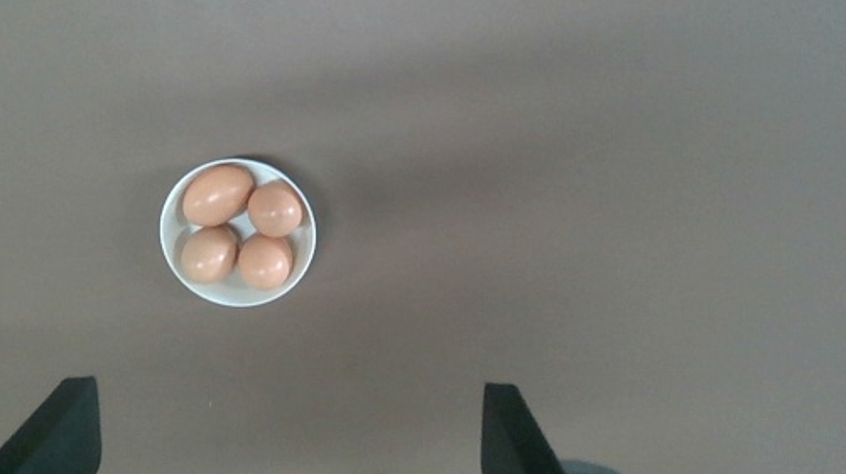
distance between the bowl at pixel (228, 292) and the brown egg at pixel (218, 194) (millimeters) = 81
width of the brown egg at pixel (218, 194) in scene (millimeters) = 49
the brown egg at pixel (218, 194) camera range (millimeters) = 501
